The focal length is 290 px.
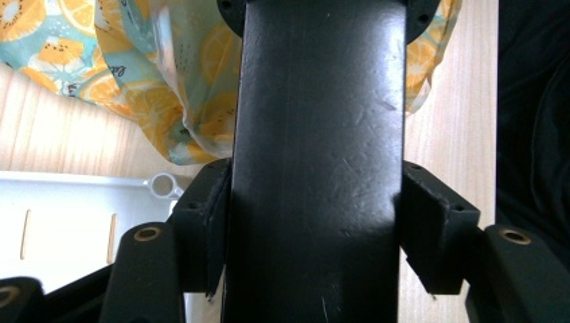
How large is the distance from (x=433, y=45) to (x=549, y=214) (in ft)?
0.581

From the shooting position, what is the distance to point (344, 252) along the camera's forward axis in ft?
0.231

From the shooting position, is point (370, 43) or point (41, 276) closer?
point (370, 43)

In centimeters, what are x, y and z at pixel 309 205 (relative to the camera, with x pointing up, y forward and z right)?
(-1.0, 7.1, 0.6)

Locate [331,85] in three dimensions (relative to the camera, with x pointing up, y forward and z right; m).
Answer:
(0.019, 0.072, 0.011)

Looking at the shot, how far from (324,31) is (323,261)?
57mm

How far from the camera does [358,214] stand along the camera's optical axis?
0.071 meters

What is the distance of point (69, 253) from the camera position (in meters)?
0.206

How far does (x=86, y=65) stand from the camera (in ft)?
0.700

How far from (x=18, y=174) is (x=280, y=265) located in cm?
19.3

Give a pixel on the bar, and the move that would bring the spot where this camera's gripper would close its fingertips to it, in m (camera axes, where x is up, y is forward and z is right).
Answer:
[319,162], offset (0.007, -0.043, -0.001)

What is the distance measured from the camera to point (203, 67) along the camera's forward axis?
0.439 feet

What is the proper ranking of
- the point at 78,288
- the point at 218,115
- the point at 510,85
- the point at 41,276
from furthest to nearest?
the point at 510,85 → the point at 41,276 → the point at 218,115 → the point at 78,288

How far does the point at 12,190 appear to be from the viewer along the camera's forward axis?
211 mm

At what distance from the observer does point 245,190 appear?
0.073m

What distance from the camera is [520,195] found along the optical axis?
0.262 meters

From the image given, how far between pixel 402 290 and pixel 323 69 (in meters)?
0.184

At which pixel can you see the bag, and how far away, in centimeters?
(136, 74), 14.4 centimeters

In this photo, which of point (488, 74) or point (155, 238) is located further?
point (488, 74)
